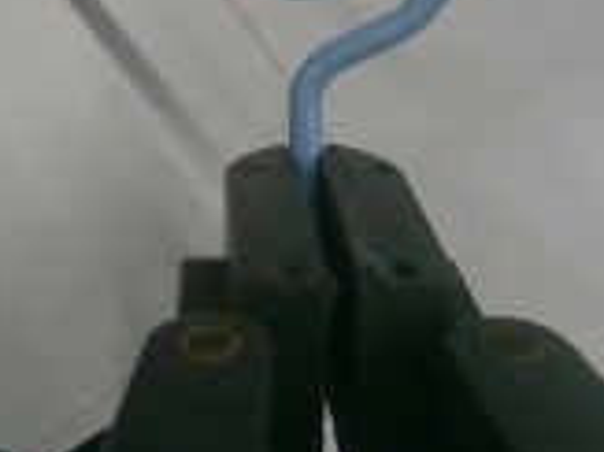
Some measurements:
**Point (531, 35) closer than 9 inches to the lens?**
yep

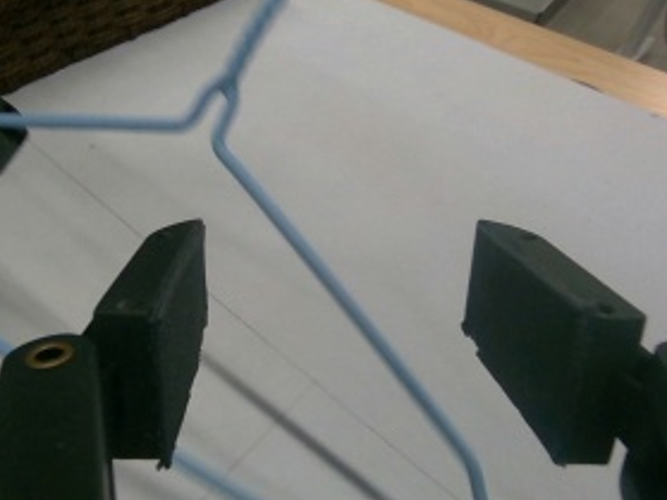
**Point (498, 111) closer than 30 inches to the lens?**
yep

